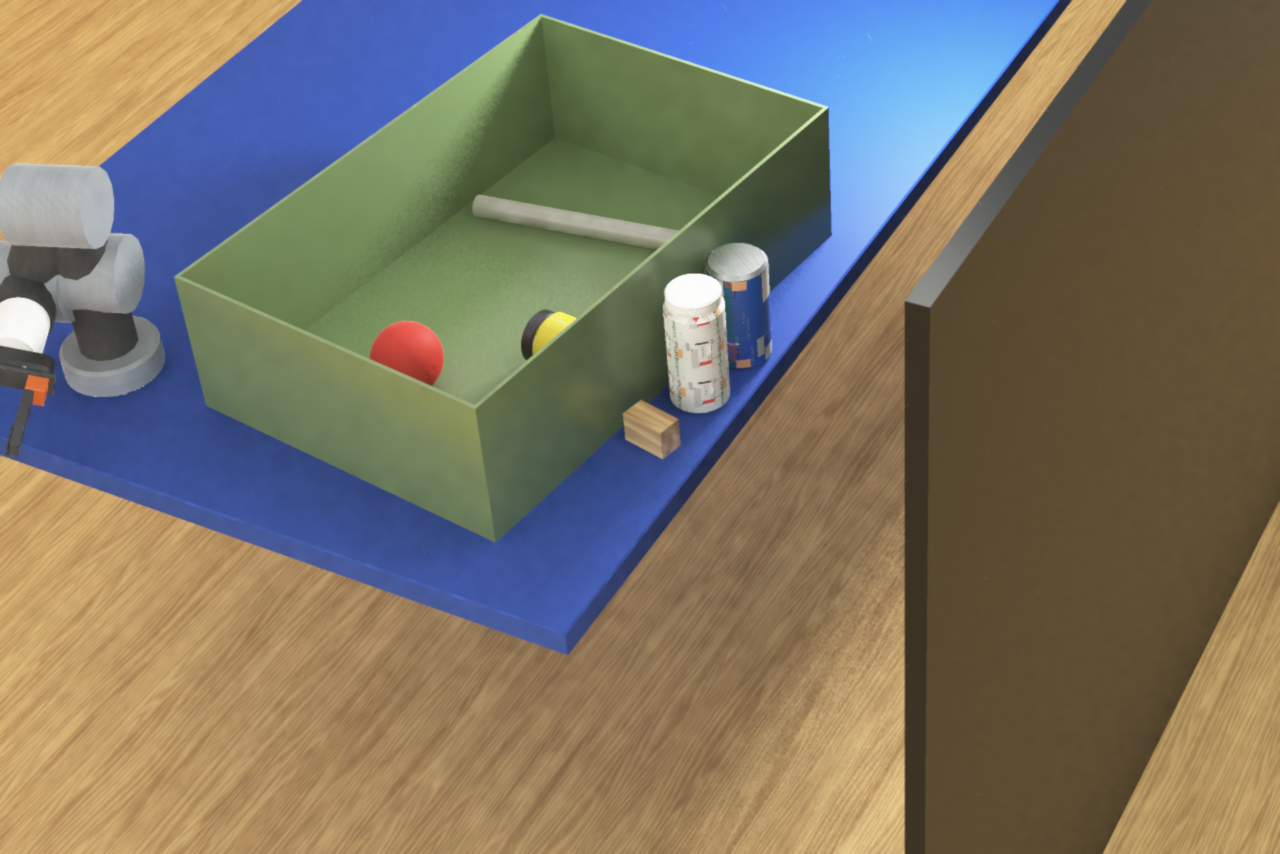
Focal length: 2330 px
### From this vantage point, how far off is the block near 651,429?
The depth at the block near 651,429 is 2.34 metres.

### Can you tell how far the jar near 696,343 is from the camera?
The depth of the jar near 696,343 is 2.34 metres.

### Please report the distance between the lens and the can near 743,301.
The image puts the can near 743,301 at a depth of 2.39 metres.

